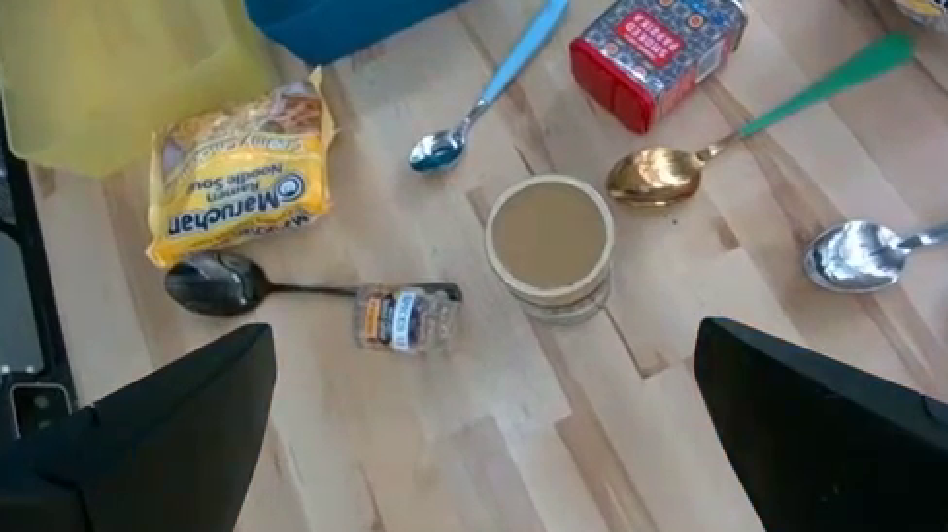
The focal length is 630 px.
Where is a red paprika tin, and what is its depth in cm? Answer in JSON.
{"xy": [661, 39], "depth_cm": 36.7}
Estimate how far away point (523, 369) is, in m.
0.38
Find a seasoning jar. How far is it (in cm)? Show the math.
Pixel: (406, 313)
Endpoints: (354, 312), (456, 327)
Size in pixels = sqrt((456 - 354)**2 + (327 - 312)**2) = 103 px
True size ~ 6.2 cm
Depth = focal length * true size / size in pixels = 630 * 6.2 / 103 = 37.9 cm
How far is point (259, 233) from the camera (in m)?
0.42
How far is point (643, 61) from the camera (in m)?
0.37
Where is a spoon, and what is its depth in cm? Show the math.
Pixel: (436, 154)
Endpoints: (419, 172), (565, 12)
Size in pixels = sqrt((565 - 419)**2 + (172 - 12)**2) = 217 px
True size ~ 14.6 cm
Depth = focal length * true size / size in pixels = 630 * 14.6 / 217 = 42.4 cm
